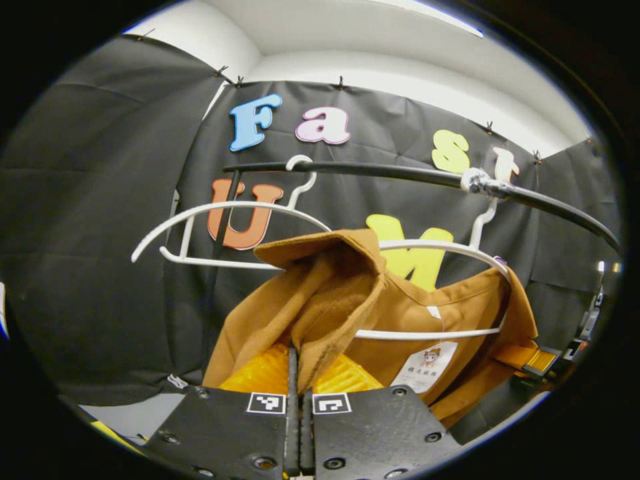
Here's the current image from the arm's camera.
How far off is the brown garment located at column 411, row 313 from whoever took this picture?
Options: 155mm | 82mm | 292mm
155mm

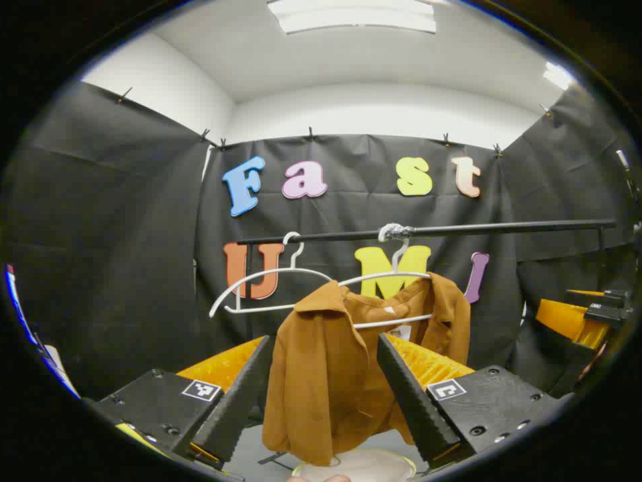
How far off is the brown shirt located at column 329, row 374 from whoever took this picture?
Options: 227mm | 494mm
227mm

